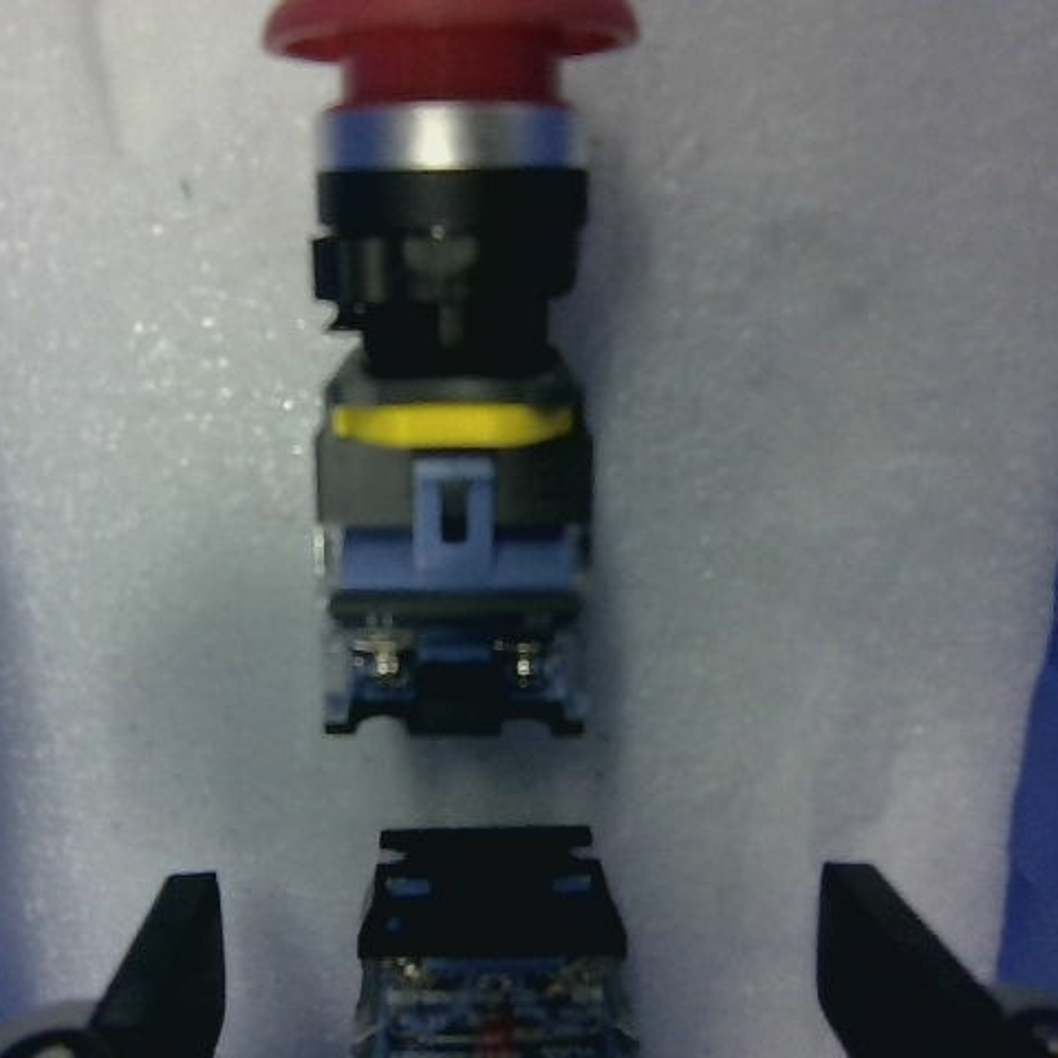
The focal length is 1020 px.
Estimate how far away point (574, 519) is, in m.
0.106
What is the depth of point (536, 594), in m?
0.108
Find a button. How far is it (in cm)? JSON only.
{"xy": [450, 36], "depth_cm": 9.4}
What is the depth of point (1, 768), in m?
0.150
